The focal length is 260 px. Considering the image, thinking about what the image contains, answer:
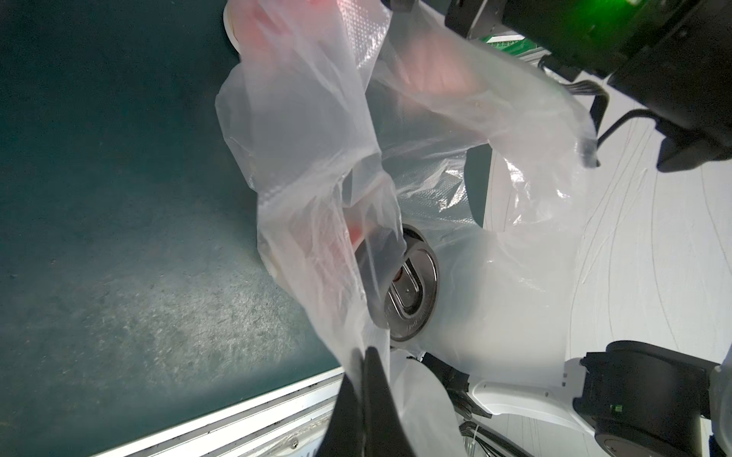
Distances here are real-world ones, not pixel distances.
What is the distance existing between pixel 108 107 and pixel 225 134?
0.08m

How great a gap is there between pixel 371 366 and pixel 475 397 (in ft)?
1.16

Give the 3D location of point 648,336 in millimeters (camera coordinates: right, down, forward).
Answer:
(578, 216, 514)

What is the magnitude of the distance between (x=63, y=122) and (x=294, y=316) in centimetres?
25.8

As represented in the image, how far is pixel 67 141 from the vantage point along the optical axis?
17.9 centimetres

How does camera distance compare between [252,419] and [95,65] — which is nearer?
[95,65]

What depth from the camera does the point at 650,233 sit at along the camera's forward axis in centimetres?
52.3

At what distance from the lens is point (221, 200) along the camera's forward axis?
25.1 cm

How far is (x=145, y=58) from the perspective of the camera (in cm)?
20.3

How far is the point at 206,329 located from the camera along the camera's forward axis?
9.94 inches

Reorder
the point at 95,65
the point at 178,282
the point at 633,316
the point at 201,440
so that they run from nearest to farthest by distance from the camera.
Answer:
the point at 95,65
the point at 178,282
the point at 201,440
the point at 633,316

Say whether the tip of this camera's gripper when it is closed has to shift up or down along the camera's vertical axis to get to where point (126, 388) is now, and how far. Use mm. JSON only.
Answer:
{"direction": "down", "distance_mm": 80}

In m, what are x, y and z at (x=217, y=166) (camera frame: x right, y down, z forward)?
(-0.140, -0.050, 0.246)

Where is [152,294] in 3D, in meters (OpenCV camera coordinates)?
(-0.181, 0.059, 0.220)

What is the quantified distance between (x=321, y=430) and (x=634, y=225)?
711mm

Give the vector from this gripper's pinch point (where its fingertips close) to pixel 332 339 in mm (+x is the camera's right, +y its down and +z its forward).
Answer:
(-11, -12, -4)

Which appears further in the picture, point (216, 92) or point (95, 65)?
point (216, 92)

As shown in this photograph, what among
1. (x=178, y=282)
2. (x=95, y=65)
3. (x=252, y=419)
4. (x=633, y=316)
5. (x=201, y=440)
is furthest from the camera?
(x=633, y=316)

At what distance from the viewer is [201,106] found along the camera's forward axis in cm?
23.2

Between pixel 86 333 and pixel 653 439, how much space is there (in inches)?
18.34

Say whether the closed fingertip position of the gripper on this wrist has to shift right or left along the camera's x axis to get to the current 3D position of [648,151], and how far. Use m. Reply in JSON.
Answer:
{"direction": "right", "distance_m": 0.596}

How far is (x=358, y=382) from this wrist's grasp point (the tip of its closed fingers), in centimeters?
1.9

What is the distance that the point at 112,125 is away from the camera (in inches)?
7.65

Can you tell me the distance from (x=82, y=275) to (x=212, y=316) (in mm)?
102

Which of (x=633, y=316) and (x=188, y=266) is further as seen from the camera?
(x=633, y=316)

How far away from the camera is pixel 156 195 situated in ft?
0.71

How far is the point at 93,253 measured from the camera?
194 mm
